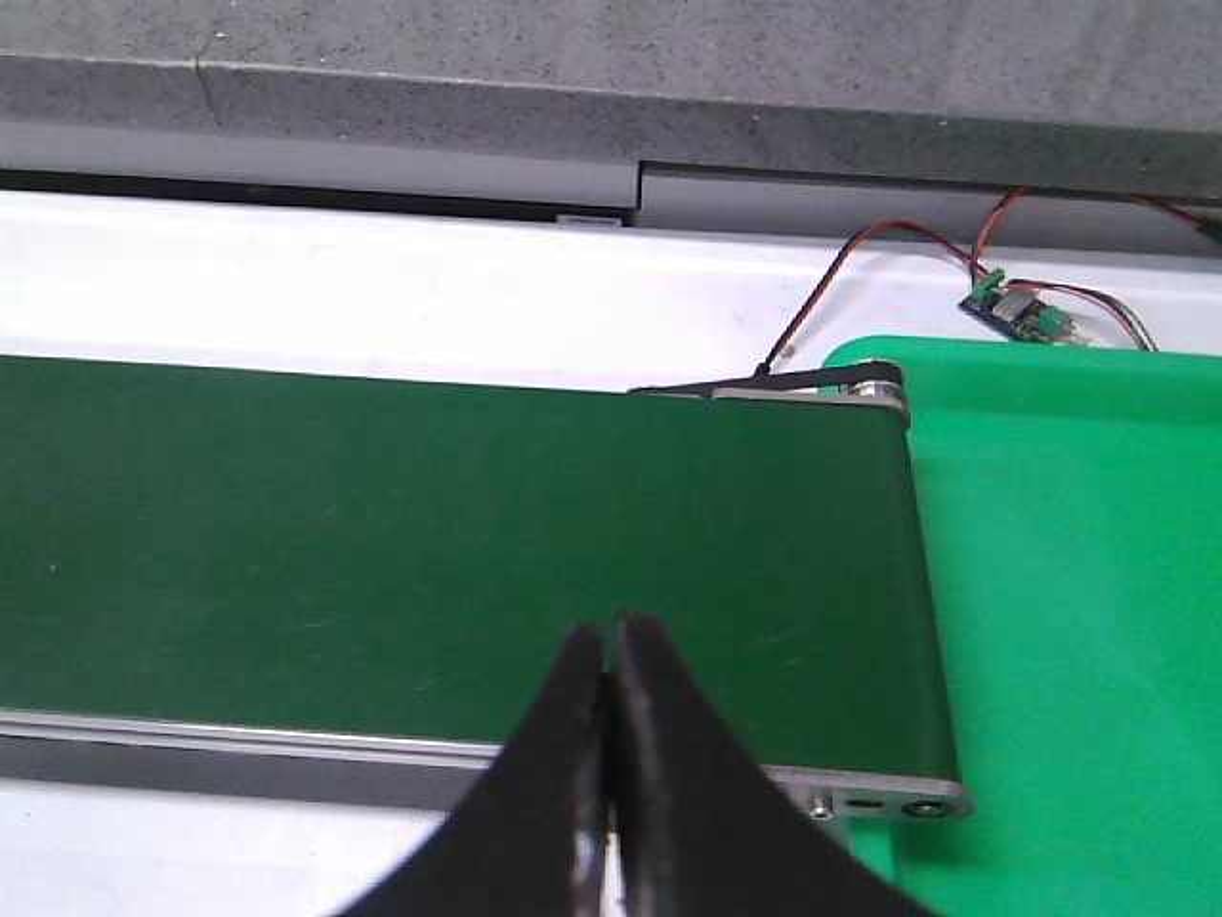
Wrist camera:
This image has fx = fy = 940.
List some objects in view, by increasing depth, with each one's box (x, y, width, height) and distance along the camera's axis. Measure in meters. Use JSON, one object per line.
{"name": "dark green board", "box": [0, 357, 957, 422], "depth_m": 0.336}
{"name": "dark green board", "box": [832, 338, 390, 579], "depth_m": 0.428}

